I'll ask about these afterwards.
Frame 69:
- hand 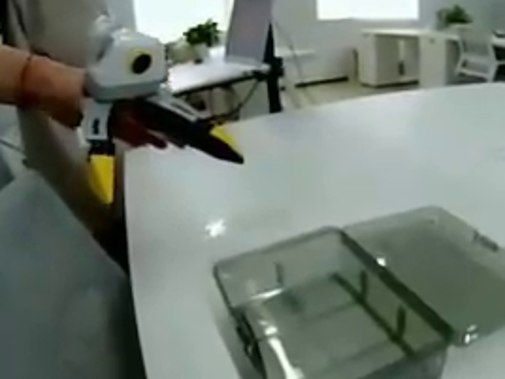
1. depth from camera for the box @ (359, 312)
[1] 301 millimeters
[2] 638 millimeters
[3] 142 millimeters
1
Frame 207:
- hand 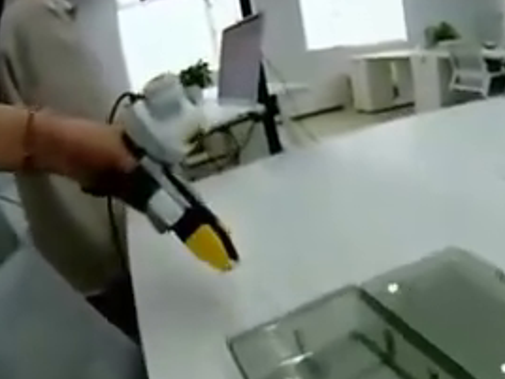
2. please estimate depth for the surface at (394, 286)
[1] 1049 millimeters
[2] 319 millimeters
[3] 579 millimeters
2
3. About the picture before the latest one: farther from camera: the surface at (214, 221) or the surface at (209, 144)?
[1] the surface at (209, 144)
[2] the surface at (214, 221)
2
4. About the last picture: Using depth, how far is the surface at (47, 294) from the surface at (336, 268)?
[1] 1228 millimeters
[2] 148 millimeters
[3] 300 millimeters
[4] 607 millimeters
3
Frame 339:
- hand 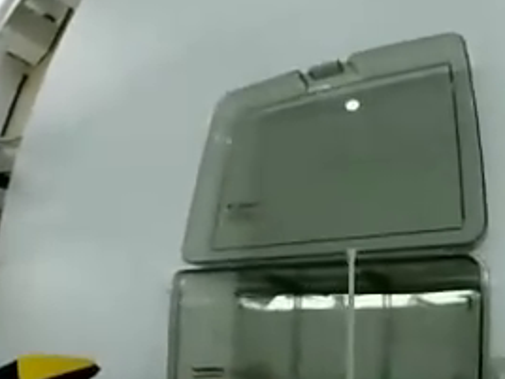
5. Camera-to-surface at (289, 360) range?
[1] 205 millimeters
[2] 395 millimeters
1
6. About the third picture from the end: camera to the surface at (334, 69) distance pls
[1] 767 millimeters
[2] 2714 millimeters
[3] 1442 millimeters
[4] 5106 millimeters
4
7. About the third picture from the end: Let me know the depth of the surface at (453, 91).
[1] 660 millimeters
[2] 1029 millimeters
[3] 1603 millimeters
2
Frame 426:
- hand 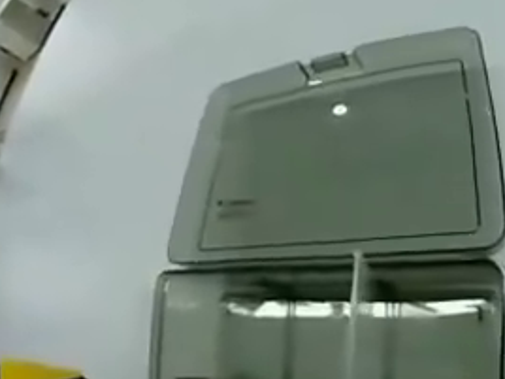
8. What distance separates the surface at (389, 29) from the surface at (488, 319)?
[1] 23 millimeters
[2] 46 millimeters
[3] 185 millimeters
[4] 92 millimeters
3
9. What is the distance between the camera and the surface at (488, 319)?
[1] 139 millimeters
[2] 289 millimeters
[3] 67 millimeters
1
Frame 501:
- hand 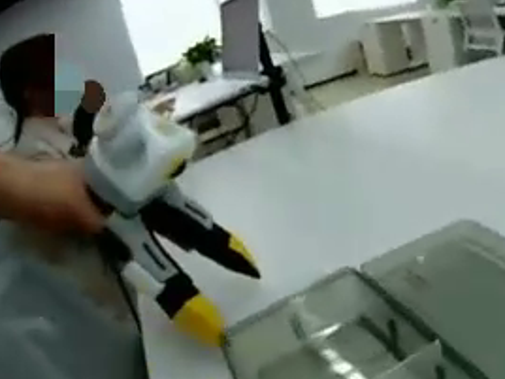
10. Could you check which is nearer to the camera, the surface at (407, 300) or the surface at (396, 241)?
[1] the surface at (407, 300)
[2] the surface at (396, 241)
1
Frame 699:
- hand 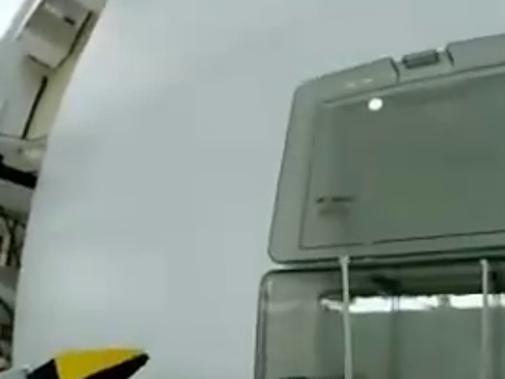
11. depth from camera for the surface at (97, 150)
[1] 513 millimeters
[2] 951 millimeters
1
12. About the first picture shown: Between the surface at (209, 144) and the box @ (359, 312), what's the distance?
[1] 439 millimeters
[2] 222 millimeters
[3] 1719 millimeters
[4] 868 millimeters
2
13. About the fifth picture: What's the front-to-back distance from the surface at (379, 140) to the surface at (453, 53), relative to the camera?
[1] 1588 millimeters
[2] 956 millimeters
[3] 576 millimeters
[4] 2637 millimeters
4
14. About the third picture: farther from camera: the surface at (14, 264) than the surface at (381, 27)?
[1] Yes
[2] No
1
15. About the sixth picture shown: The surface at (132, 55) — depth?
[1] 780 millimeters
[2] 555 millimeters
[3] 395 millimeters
2
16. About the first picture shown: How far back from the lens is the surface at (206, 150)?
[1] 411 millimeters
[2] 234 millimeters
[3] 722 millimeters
1
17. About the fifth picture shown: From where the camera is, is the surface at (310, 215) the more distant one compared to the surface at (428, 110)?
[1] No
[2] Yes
1
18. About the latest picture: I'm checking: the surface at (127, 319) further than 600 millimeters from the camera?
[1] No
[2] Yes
1
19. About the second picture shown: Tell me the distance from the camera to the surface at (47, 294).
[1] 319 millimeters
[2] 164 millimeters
1
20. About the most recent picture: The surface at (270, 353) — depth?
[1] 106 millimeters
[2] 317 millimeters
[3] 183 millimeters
3
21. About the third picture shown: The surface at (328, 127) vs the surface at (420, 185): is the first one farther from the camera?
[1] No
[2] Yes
2
